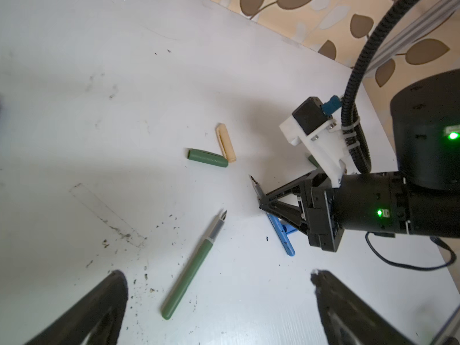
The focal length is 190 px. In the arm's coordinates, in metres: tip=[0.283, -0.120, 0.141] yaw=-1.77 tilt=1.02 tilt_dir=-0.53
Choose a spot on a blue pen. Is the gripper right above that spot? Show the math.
Blue pen: at (283, 236)
Spot straight below the gripper: (160, 279)
Error right in the image ~ 0.167 m
Error up in the image ~ 0.051 m
Image right, in the arm's axes = (cos(yaw), sin(yaw)) = (cos(-1.77), sin(-1.77)) = (-0.198, -0.980)
Image up, in the arm's axes = (-sin(yaw), cos(yaw)) = (0.980, -0.198)
Move = error right * image right + error up * image up = 0.167 * (-0.198, -0.980) + 0.051 * (0.980, -0.198) = (0.017, -0.174) m
New position = tip + move = (0.283, -0.120) + (0.017, -0.174) = (0.300, -0.294) m
Distance to move = sqrt(0.017**2 + (-0.174)**2) = 0.175 m
Lined up (within 0.02 m)? 0.175 >= 0.02, so no
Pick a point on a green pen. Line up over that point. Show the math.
Green pen: at (194, 265)
Spot straight below the gripper: (160, 279)
Error right in the image ~ 0.033 m
Error up in the image ~ 0.013 m
Image right, in the arm's axes = (cos(yaw), sin(yaw)) = (cos(-1.77), sin(-1.77)) = (-0.198, -0.980)
Image up, in the arm's axes = (-sin(yaw), cos(yaw)) = (0.980, -0.198)
Move = error right * image right + error up * image up = 0.033 * (-0.198, -0.980) + 0.013 * (0.980, -0.198) = (0.006, -0.035) m
New position = tip + move = (0.283, -0.120) + (0.006, -0.035) = (0.289, -0.155) m
Distance to move = sqrt(0.006**2 + (-0.035)**2) = 0.036 m
Lined up before moving (within 0.02 m)? 0.036 >= 0.02, so no
